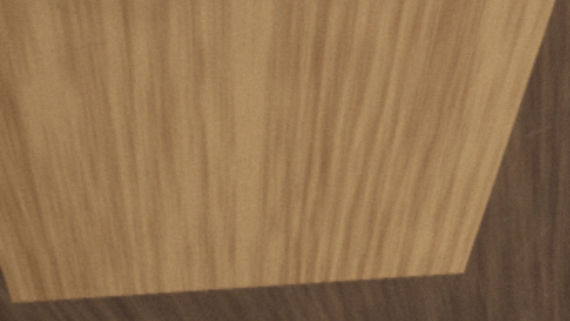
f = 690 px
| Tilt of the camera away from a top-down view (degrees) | 42 |
